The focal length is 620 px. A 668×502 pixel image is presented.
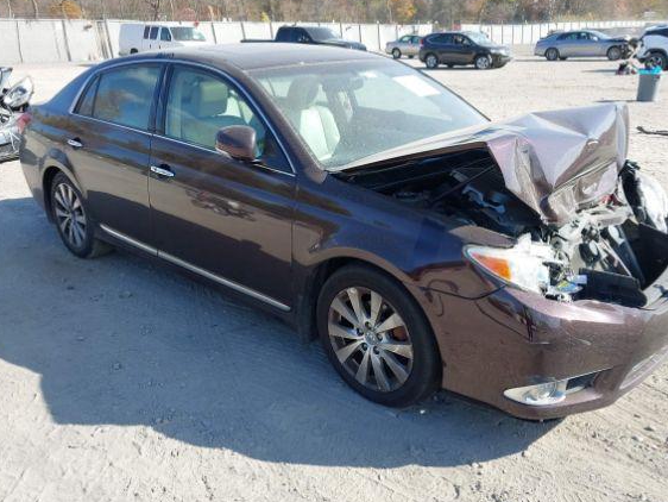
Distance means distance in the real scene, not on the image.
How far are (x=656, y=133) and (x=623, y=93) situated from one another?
766cm

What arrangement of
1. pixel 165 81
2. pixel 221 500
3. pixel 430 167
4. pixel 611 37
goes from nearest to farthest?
pixel 221 500
pixel 430 167
pixel 165 81
pixel 611 37

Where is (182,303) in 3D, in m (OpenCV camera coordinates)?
(-1.10, 0.38, 4.55)

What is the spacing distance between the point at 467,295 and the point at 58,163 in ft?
12.6

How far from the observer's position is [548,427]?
3126 millimetres

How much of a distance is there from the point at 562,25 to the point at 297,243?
7396cm

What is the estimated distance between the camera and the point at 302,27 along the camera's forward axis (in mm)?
27279

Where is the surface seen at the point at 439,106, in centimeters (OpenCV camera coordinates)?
(74, -101, 433)

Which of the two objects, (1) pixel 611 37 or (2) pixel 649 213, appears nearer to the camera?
(2) pixel 649 213

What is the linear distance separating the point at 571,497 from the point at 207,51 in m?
3.47

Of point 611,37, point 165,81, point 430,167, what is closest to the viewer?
point 430,167

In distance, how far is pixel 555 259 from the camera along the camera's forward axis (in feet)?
9.61

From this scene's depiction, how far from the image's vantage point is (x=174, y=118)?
163 inches

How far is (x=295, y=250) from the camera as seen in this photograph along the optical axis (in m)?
3.42

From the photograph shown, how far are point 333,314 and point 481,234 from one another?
0.98 meters

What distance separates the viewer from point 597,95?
16464 mm

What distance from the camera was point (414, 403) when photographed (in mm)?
3169

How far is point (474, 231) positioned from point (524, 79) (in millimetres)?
21034

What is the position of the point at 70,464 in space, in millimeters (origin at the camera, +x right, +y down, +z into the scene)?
(-1252, 1015, 2990)

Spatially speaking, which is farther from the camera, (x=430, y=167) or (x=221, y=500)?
(x=430, y=167)

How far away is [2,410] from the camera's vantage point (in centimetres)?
341

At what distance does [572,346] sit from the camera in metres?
2.67

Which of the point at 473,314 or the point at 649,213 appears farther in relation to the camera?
the point at 649,213
